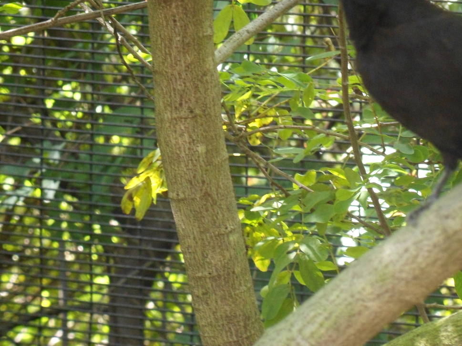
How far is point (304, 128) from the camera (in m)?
4.910
